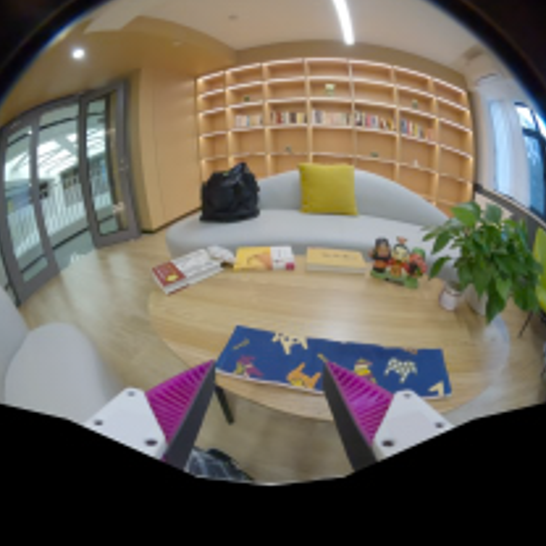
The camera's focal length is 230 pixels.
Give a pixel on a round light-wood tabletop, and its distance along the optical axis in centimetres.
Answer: (200, 321), 54.7 cm
